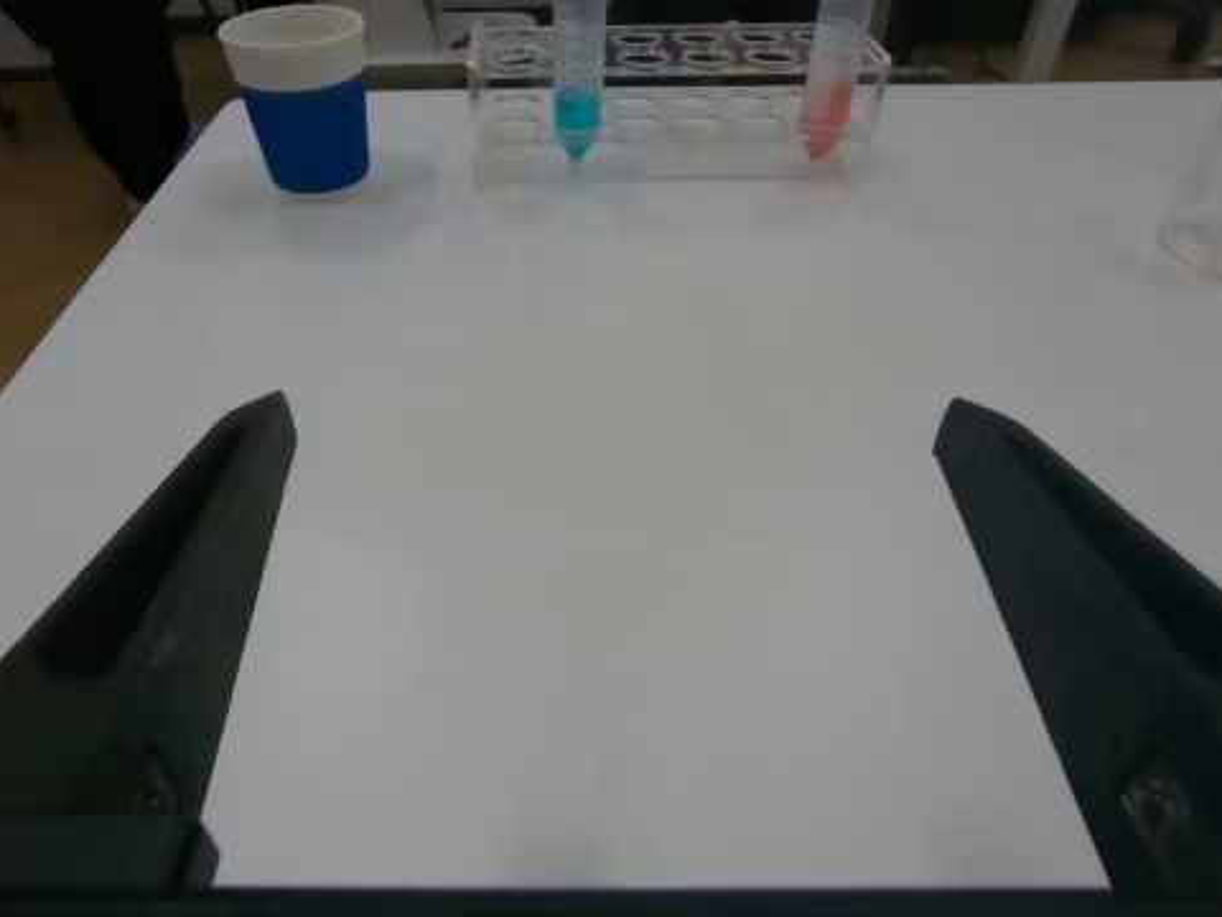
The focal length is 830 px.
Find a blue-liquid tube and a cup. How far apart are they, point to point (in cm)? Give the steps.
Blue-liquid tube: pixel (574, 67), depth ≈ 45.6 cm
Cup: pixel (296, 54), depth ≈ 41.6 cm
Difference in the image plane ≈ 14.3 cm
Depth difference = 45.6 - 41.6 = 4.0 cm
Straight-line distance = sqrt(difference in the image plane^2 + depth difference^2) = sqrt(14.3^2 + 4.0^2) = 14.8 cm
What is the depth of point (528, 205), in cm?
48.0
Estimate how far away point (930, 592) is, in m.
0.279
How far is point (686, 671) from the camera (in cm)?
25.7
